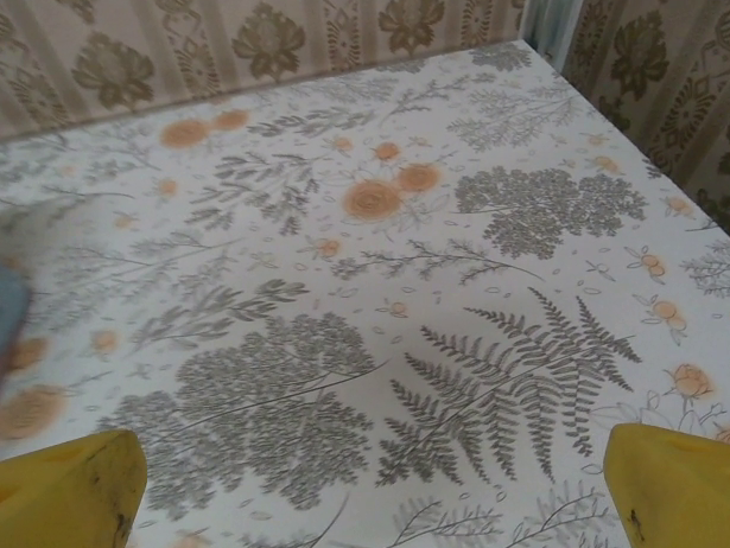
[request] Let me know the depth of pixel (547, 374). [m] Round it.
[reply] 0.25 m.
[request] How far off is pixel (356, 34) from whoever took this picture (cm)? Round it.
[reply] 45 cm.
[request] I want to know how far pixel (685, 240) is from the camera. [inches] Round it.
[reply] 12 in.
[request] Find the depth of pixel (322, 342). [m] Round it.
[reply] 0.27 m.
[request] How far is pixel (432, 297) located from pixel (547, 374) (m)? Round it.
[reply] 0.08 m.
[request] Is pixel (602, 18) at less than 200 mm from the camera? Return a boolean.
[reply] False
